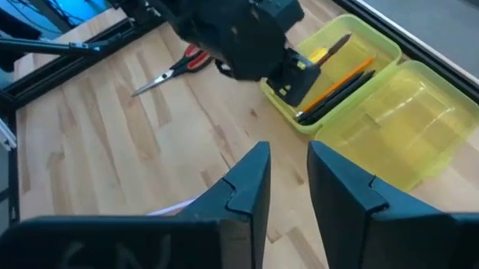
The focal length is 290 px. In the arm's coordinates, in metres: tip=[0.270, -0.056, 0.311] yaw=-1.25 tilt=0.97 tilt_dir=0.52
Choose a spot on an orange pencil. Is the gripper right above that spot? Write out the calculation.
Orange pencil: pixel (368, 61)
Going straight down, the gripper lands at: (344, 255)
Error right in the image ~ 0.085 m
Error up in the image ~ 0.300 m
Image right, in the arm's axes = (cos(yaw), sin(yaw)) = (cos(-1.25), sin(-1.25)) = (0.315, -0.949)
Image up, in the arm's axes = (-sin(yaw), cos(yaw)) = (0.949, 0.315)
Move = error right * image right + error up * image up = 0.085 * (0.315, -0.949) + 0.300 * (0.949, 0.315) = (0.311, 0.014) m
Goal = tip + move = (0.270, -0.056) + (0.311, 0.014) = (0.581, -0.042) m
Distance to move = sqrt(0.311**2 + 0.014**2) = 0.311 m
Lined up (within 0.02 m)? 0.311 >= 0.02, so no
